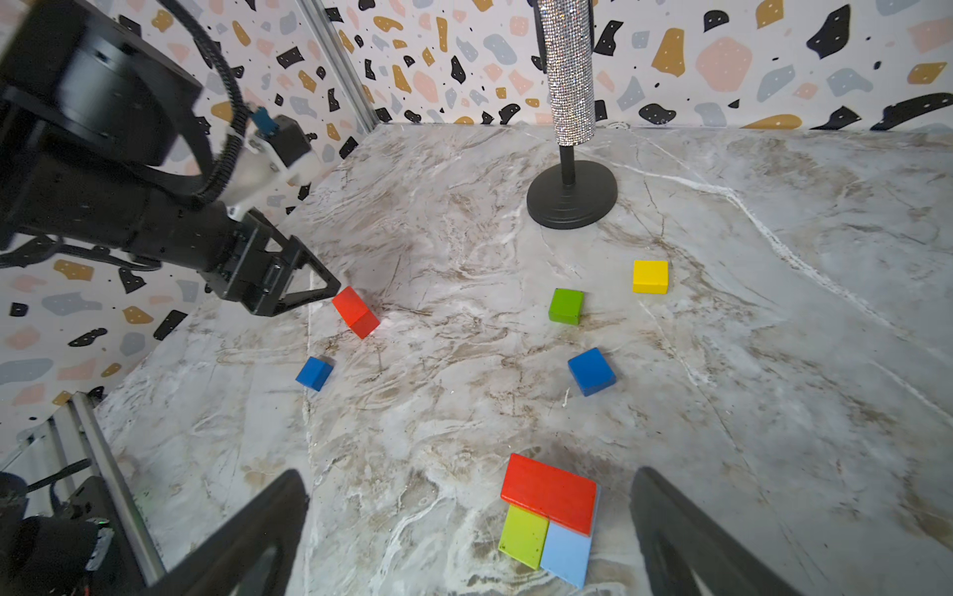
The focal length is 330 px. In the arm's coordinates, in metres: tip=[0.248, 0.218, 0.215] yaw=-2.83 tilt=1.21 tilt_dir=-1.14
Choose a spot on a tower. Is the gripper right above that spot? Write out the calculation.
Tower: pixel (549, 493)
Going straight down, the gripper lands at: (550, 556)
Offset right in the image ≈ 0.008 m
Offset up in the image ≈ 0.029 m
Image right, in the arm's axes = (cos(yaw), sin(yaw)) = (cos(-2.83), sin(-2.83)) = (-0.952, -0.307)
Image up, in the arm's axes = (-sin(yaw), cos(yaw)) = (0.307, -0.952)
Move = offset right × image right + offset up × image up = 0.008 × (-0.952, -0.307) + 0.029 × (0.307, -0.952) = (0.001, -0.030) m
New position = tip + move = (0.248, 0.218) + (0.001, -0.030) = (0.249, 0.188) m
Distance to move = √(0.001² + (-0.030)²) = 0.030 m
Lined up (within 0.02 m)? 0.030 ≥ 0.02, so no
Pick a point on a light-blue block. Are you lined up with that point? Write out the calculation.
Light-blue block: pixel (567, 555)
Going straight down, the gripper lands at: (550, 556)
Offset right in the image ≈ 0.012 m
Offset up in the image ≈ 0.000 m
Image right, in the arm's axes = (cos(yaw), sin(yaw)) = (cos(-2.83), sin(-2.83)) = (-0.952, -0.307)
Image up, in the arm's axes = (-sin(yaw), cos(yaw)) = (0.307, -0.952)
Move = offset right × image right + offset up × image up = 0.012 × (-0.952, -0.307) + 0.000 × (0.307, -0.952) = (-0.011, -0.004) m
New position = tip + move = (0.248, 0.218) + (-0.011, -0.004) = (0.237, 0.214) m
Distance to move = √((-0.011)² + (-0.004)²) = 0.012 m
Lined up (within 0.02 m)? 0.012 < 0.02, so yes
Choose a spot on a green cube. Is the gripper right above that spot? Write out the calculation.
Green cube: pixel (567, 306)
Going straight down, the gripper lands at: (550, 556)
Offset right in the image ≈ 0.050 m
Offset up in the image ≈ 0.189 m
Image right, in the arm's axes = (cos(yaw), sin(yaw)) = (cos(-2.83), sin(-2.83)) = (-0.952, -0.307)
Image up, in the arm's axes = (-sin(yaw), cos(yaw)) = (0.307, -0.952)
Move = offset right × image right + offset up × image up = 0.050 × (-0.952, -0.307) + 0.189 × (0.307, -0.952) = (0.010, -0.195) m
New position = tip + move = (0.248, 0.218) + (0.010, -0.195) = (0.258, 0.023) m
Distance to move = √(0.010² + (-0.195)²) = 0.195 m
Lined up (within 0.02 m)? 0.195 ≥ 0.02, so no
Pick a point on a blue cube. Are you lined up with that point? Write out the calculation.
Blue cube: pixel (592, 371)
Going straight down, the gripper lands at: (550, 556)
Offset right in the image ≈ 0.057 m
Offset up in the image ≈ 0.119 m
Image right, in the arm's axes = (cos(yaw), sin(yaw)) = (cos(-2.83), sin(-2.83)) = (-0.952, -0.307)
Image up, in the arm's axes = (-sin(yaw), cos(yaw)) = (0.307, -0.952)
Move = offset right × image right + offset up × image up = 0.057 × (-0.952, -0.307) + 0.119 × (0.307, -0.952) = (-0.018, -0.131) m
New position = tip + move = (0.248, 0.218) + (-0.018, -0.131) = (0.230, 0.087) m
Distance to move = √((-0.018)² + (-0.131)²) = 0.132 m
Lined up (within 0.02 m)? 0.132 ≥ 0.02, so no
